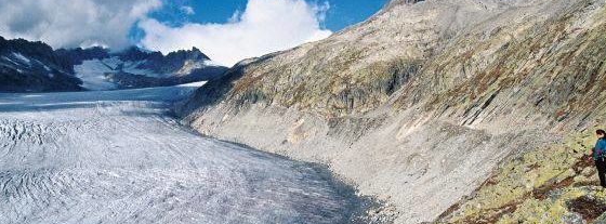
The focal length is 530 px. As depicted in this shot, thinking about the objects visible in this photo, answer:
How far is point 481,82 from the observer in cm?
4885

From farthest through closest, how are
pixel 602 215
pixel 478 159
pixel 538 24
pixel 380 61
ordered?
pixel 380 61, pixel 538 24, pixel 478 159, pixel 602 215

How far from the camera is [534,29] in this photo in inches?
2038

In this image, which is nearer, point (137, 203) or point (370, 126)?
point (137, 203)

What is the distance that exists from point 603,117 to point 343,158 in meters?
30.2

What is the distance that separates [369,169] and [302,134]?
20.7 metres

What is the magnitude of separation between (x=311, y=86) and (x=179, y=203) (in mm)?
41423

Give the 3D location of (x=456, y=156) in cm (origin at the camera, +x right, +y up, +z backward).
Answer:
(1174, -340, -4031)

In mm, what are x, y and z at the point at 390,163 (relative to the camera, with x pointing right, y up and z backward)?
(7817, -4656, -47263)

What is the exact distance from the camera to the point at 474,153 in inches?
1521

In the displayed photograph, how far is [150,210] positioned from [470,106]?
27.8m

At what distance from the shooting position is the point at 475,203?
26.3 m

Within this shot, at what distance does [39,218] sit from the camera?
128 feet

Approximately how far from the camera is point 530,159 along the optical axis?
28980mm

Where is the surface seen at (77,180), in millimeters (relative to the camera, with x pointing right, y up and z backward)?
(-20635, -6243, -48894)

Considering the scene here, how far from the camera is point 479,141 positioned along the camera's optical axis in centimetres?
3997

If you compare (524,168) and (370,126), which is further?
(370,126)

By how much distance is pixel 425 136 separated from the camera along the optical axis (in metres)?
47.6

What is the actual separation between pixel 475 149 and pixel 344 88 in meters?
36.8

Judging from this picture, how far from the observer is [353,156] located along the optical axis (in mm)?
54917

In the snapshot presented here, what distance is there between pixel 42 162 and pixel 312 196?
29519 millimetres

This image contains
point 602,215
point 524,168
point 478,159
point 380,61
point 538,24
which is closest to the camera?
point 602,215

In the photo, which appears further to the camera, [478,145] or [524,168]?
[478,145]
